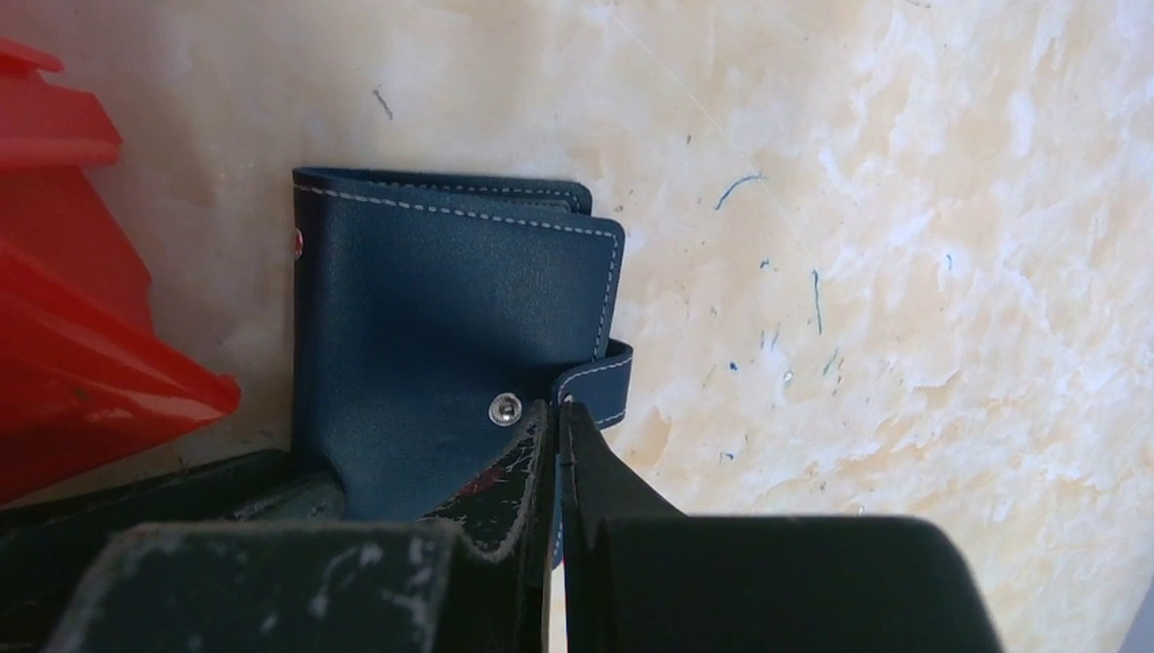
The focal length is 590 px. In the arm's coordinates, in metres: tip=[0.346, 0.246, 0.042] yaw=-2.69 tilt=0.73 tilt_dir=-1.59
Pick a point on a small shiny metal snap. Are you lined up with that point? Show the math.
Small shiny metal snap: pixel (506, 404)
Going straight down, the gripper lands at: (545, 395)
Error right in the picture ≈ -0.011 m
Error up in the picture ≈ -0.001 m
Picture right, in the arm's axes = (cos(yaw), sin(yaw)) = (cos(-2.69), sin(-2.69)) = (-0.900, -0.436)
Picture up, in the arm's axes = (-sin(yaw), cos(yaw)) = (0.436, -0.900)
Move = error right × picture right + error up × picture up = -0.011 × (-0.900, -0.436) + (-0.001) × (0.436, -0.900) = (0.009, 0.006) m
Goal = tip + move = (0.346, 0.246) + (0.009, 0.006) = (0.355, 0.252) m
Length of the move = √(0.009² + 0.006²) = 0.011 m
Lined up (within 0.02 m)? 0.011 < 0.02, so yes
